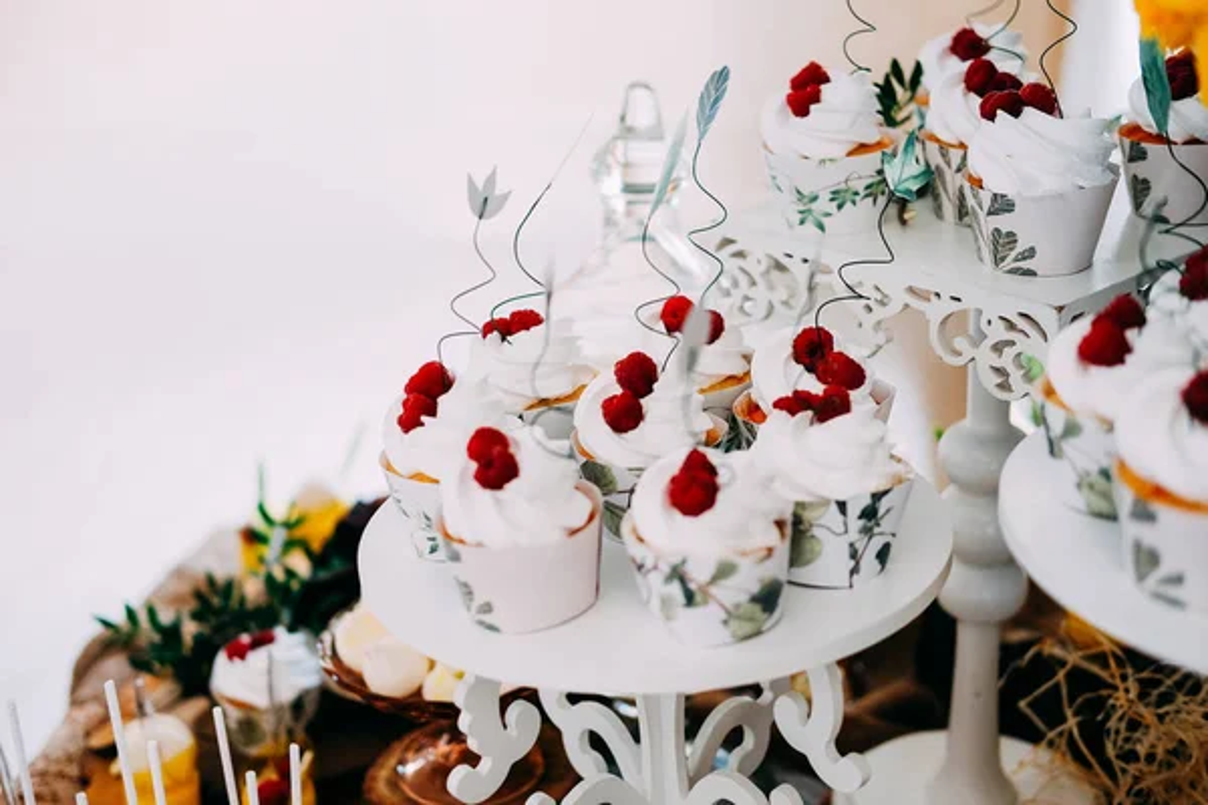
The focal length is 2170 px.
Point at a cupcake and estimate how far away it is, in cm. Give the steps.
Location: (1098, 393)
Edge pixels: (1060, 498), (1134, 300)
Size in the image = √((1134 - 1060)² + (498 - 300)²) = 211 px
Actual size ≈ 8.6 cm
Distance from the camera = focal length · actual size / size in the image = 2170 · 8.6 / 211 = 88.4 cm
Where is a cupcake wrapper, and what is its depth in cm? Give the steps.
Location: (709, 590)
Edge pixels: (637, 576), (782, 602)
Size in the image = √((782 - 637)² + (602 - 576)²) = 147 px
Actual size ≈ 6.3 cm
Distance from the camera = focal length · actual size / size in the image = 2170 · 6.3 / 147 = 93.0 cm
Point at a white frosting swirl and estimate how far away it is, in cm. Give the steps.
Location: (715, 524)
Edge pixels: (631, 506), (786, 512)
Size in the image = √((786 - 631)² + (512 - 506)²) = 155 px
Actual size ≈ 6.6 cm
Distance from the camera = focal length · actual size / size in the image = 2170 · 6.6 / 155 = 92.4 cm
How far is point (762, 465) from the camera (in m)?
0.957
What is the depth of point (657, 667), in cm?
91.9
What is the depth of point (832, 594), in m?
0.967
